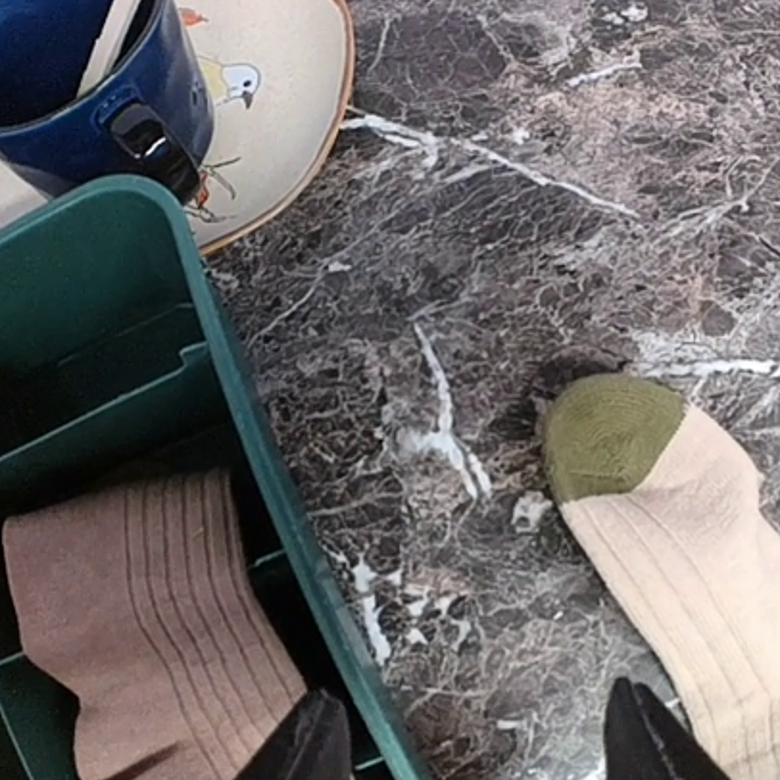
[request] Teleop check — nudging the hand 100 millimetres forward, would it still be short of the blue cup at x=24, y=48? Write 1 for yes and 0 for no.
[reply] 1
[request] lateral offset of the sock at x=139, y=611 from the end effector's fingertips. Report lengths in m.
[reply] Roughly 0.090 metres left for the sock at x=139, y=611.
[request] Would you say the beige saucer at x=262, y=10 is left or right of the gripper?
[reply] The beige saucer at x=262, y=10? left.
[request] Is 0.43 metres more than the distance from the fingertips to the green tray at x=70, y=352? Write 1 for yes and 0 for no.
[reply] 1
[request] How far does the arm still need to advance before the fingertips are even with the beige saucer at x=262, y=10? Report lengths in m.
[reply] Still 0.260 metres.
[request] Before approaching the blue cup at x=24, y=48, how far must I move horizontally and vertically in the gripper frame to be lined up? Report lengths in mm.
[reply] Shift 178 millimetres left and 120 millimetres up.
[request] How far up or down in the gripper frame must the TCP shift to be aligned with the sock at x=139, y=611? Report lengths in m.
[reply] Shift 0.040 metres down.
